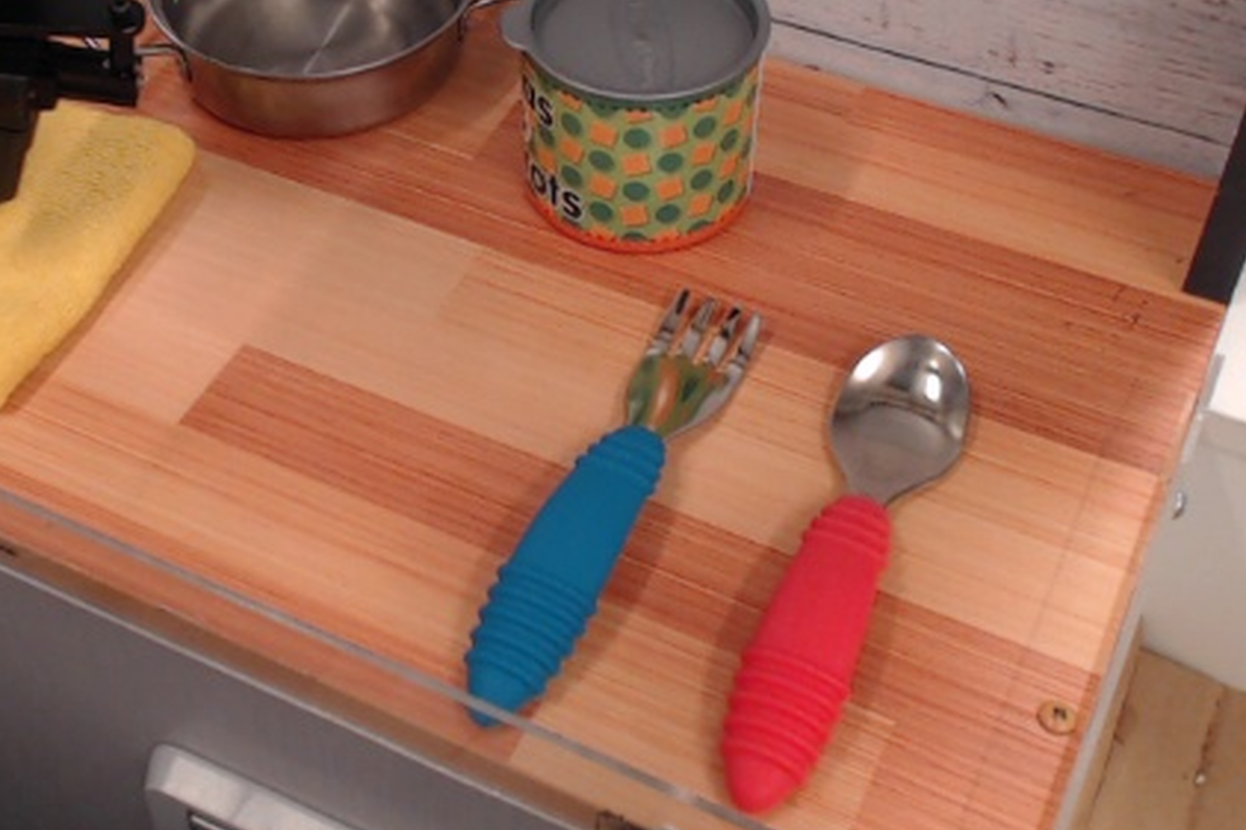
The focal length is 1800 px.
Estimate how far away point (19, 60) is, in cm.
45.1
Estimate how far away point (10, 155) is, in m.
0.47
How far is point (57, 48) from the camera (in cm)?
46.1
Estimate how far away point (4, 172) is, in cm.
47.3
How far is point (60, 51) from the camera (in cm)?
46.0
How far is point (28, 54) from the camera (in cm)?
45.1
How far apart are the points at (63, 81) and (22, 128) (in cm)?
1.6
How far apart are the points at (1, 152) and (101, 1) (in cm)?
5.1
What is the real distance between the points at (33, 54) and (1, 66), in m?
0.009
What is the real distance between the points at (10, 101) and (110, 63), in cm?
2.7
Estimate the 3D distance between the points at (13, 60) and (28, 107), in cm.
1.2
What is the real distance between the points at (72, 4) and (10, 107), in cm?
3.1
